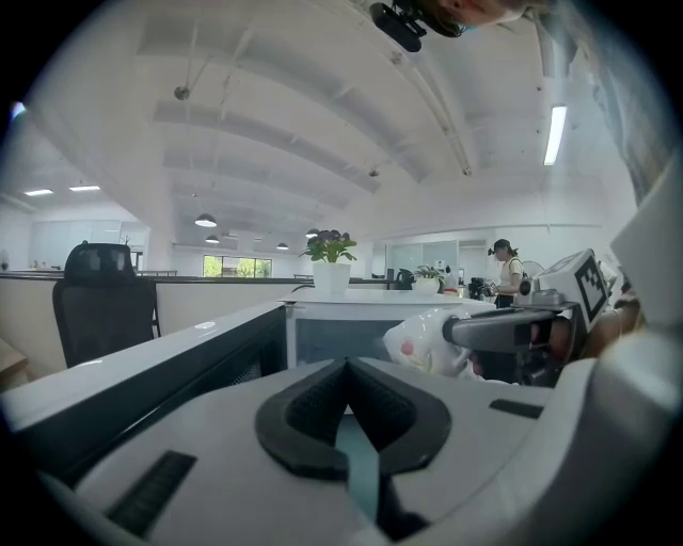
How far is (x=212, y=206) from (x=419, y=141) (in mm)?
5406

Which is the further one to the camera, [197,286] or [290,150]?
[290,150]

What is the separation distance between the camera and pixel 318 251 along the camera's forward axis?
354 millimetres

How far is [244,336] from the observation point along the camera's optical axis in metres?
0.13

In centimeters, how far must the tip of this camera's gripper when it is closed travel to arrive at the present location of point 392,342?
10.3

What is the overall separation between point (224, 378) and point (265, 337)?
0.07m

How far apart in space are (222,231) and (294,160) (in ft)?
11.06

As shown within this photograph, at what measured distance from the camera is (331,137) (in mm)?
2460

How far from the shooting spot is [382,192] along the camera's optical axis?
414.5 centimetres

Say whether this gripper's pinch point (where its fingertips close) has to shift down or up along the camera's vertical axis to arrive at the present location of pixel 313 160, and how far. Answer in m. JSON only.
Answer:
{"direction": "up", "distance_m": 2.514}

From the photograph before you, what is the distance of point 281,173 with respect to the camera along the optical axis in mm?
3364

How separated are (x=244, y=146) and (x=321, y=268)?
3.82 meters

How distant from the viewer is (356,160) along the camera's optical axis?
304.4cm

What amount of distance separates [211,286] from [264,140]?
3.31 metres

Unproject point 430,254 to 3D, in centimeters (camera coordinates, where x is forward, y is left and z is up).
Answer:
(407.2, -237.2, 54.6)

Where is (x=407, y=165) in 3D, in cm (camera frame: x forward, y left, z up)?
(290.4, -134.1, 230.7)

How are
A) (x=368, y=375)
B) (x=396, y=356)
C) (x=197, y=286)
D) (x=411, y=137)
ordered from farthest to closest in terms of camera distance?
(x=411, y=137) → (x=197, y=286) → (x=396, y=356) → (x=368, y=375)

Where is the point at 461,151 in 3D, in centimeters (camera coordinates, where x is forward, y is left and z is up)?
(206.0, -209.4, 218.3)

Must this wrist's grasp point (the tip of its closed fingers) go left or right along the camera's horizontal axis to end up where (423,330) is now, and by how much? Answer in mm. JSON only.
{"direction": "right", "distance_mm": 81}

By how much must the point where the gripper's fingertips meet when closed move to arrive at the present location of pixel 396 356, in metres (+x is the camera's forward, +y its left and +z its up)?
(0.073, -0.058, -0.050)

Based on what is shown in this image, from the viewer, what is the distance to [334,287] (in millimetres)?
352

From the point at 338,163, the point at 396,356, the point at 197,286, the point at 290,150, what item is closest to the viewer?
the point at 396,356

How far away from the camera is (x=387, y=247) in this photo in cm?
463.6

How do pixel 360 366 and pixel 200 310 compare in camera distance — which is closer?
pixel 360 366

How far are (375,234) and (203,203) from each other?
505.1cm

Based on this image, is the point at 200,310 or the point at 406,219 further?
the point at 406,219

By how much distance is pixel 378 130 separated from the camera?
2.19m
